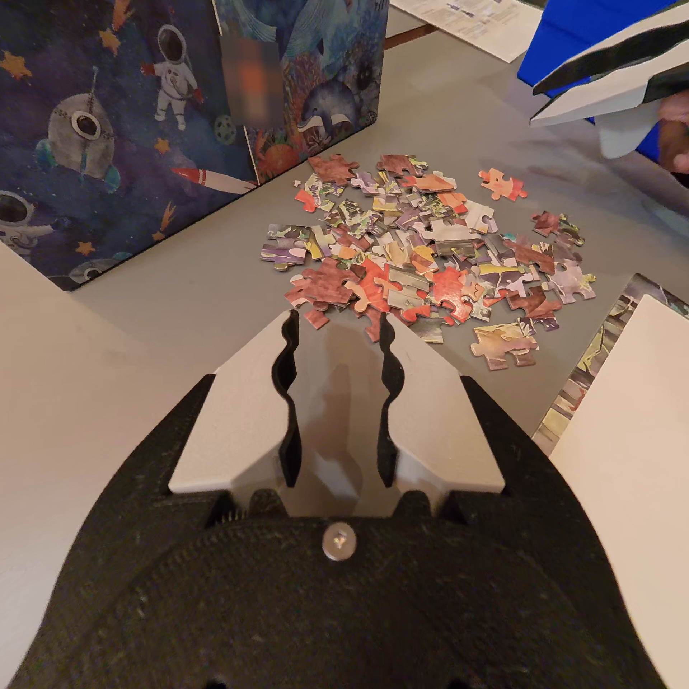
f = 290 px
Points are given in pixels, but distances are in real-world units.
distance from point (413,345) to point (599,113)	0.243 m
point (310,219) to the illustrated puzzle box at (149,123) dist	0.107 m
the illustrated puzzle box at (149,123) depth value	0.158 m
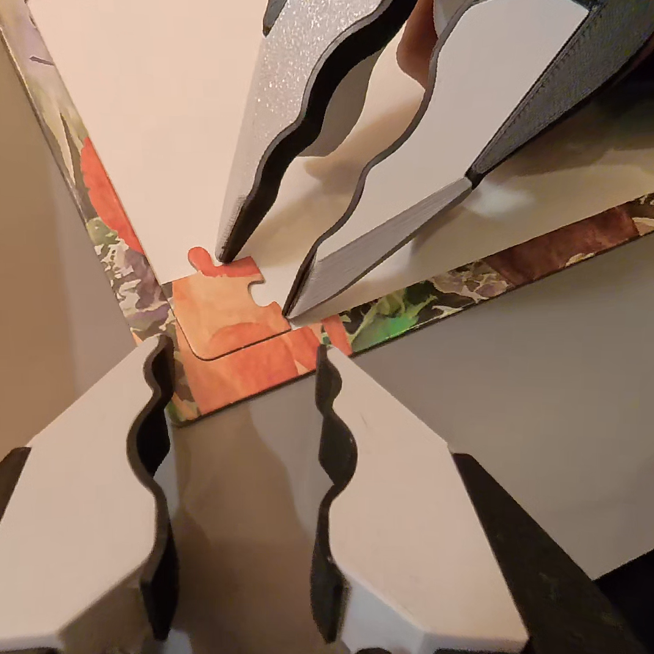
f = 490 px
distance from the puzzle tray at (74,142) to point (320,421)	0.140 m
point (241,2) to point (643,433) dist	0.243 m
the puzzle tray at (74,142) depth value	0.186 m
